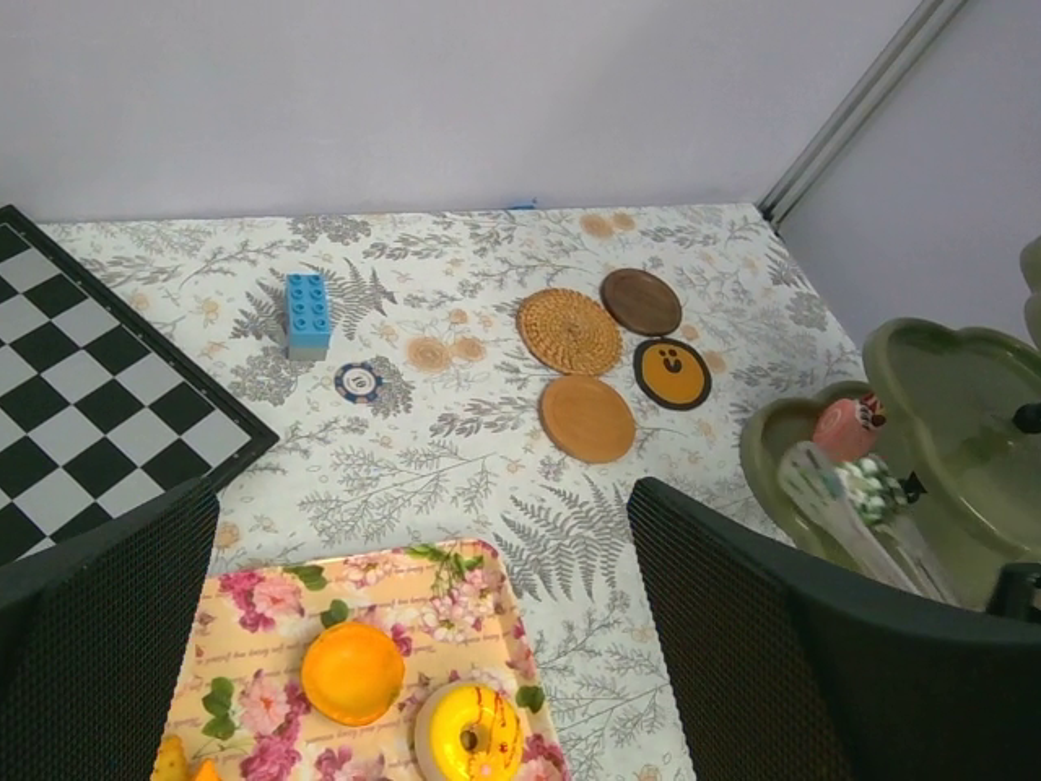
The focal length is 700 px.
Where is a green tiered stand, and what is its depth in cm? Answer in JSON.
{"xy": [991, 430], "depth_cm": 53.2}
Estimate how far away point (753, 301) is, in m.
0.781
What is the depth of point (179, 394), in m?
0.523
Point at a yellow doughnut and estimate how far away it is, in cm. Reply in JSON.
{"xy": [469, 731], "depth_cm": 43.7}
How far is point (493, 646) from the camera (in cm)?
49.2
